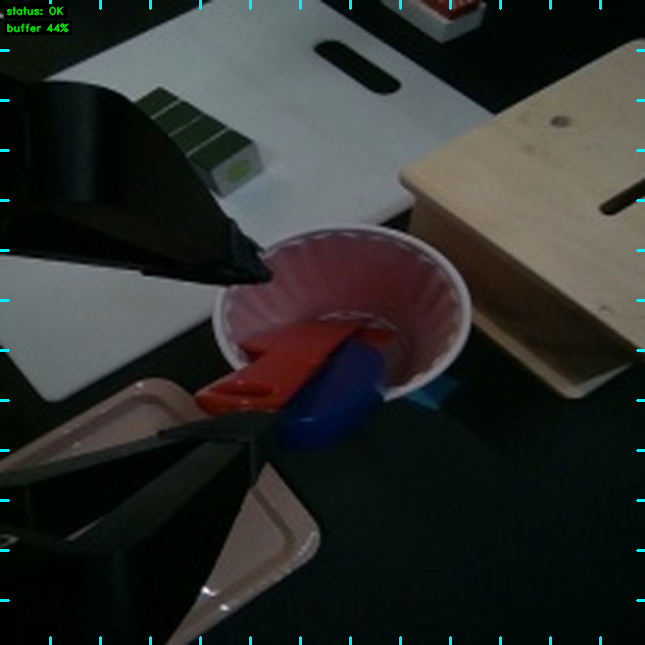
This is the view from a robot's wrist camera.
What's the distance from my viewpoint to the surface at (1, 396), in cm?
Around 34.2 centimeters.
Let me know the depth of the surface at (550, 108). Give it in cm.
Around 28.5 centimeters.
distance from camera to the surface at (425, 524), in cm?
Around 30.8 centimeters.
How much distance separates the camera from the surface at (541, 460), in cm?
Around 31.9 centimeters.
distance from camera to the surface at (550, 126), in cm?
Around 28.1 centimeters.
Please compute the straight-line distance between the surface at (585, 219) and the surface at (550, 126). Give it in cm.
Around 6.6 centimeters.
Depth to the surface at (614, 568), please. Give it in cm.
Around 29.8 centimeters.
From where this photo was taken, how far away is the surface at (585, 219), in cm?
Around 26.0 centimeters.
